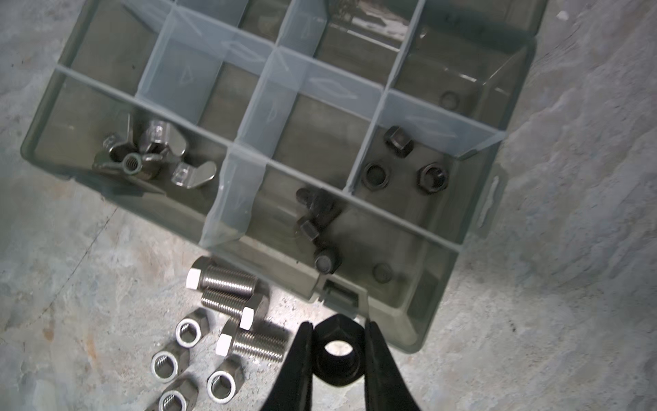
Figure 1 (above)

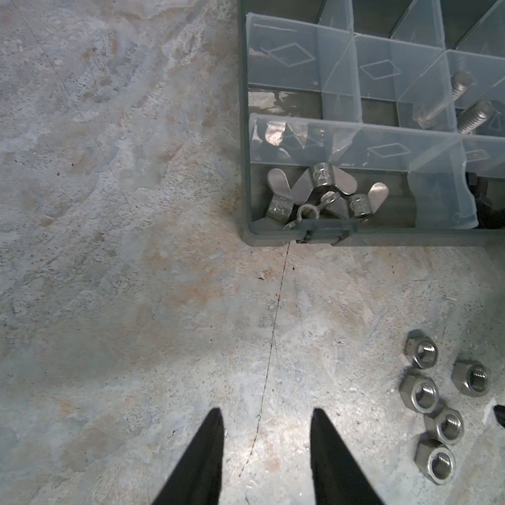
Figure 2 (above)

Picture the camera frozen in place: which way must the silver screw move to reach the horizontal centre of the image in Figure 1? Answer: Right
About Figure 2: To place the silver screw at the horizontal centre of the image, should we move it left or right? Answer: Left
